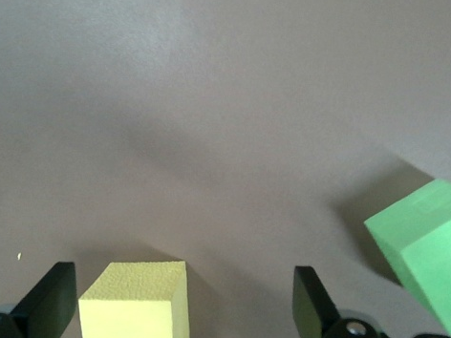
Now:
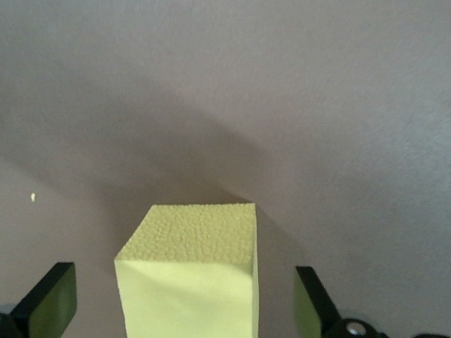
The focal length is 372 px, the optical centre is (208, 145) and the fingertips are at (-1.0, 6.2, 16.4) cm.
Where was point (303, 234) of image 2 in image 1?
[220, 285]
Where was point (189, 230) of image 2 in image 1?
[134, 280]
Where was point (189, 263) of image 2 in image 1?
[130, 301]
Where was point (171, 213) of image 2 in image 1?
[123, 268]
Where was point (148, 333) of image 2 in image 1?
out of view
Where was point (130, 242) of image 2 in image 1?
[91, 288]
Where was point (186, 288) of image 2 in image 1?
[127, 319]
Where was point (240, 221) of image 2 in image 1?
[171, 273]
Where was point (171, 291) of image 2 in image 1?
[117, 322]
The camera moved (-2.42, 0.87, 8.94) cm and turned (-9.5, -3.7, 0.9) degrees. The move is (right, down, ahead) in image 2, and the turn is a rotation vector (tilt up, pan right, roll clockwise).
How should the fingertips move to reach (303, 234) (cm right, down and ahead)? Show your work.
Match in image 1: (220, 285)
Lens distortion: small
Corrected for the turn = (220, 285) rotated by (9.5, 3.7, -0.9) degrees = (245, 218)
Shift in x = 245 - 303 = -58 px
Pixels from centre = 245 - 208 = 37 px
Depth = (focal length * move right - pixels from centre * move ahead) / shift = (372 * (-2.42) - 37 * 8.94) / (-58) = (-900.24 - 330.78) / (-58) = -1231.02 / (-58) = 21.2 cm
Right of the camera = (x - centre x) * depth / focal length = (303 - 208) * 21.2 / 372 = 5.4 cm
Down from the camera = (y - centre y) * depth / focal length = (234 - 145) * 21.2 / 372 = 5.1 cm
From the fingertips = (right, down, depth) - fingertips = (5.4, 5.1, 21.2) - (-1.0, 6.2, 16.4) = (6.4, -1.1, 4.8) cm
If I closed now, would that point be between the fingertips? no
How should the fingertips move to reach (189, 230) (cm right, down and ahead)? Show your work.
Match in image 1: (134, 280)
Lens distortion: small
Corrected for the turn = (134, 280) rotated by (9.5, 3.7, -0.9) degrees = (163, 213)
Shift in x = 163 - 189 = -26 px
Pixels from centre = 163 - 208 = -45 px
Depth = (focal length * move right - pixels from centre * move ahead) / shift = (372 * (-2.42) - (-45) * 8.94) / (-26) = (-900.24 - (-402.3)) / (-26) = -497.94 / (-26) = 19.2 cm
Right of the camera = (x - centre x) * depth / focal length = (189 - 208) * 19.2 / 372 = -1.0 cm
Down from the camera = (y - centre y) * depth / focal length = (230 - 145) * 19.2 / 372 = 4.4 cm
From the fingertips = (right, down, depth) - fingertips = (-1.0, 4.4, 19.2) - (-1.0, 6.2, 16.4) = (0.0, -1.8, 2.8) cm
If I closed now, would that point be between the fingertips? no
